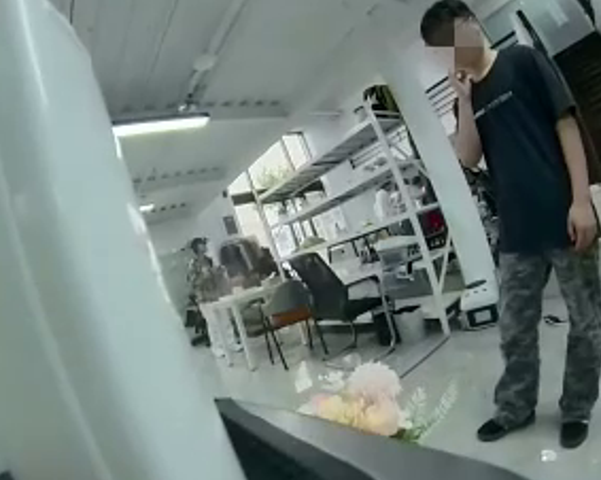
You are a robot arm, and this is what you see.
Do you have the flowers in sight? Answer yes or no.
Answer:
Yes
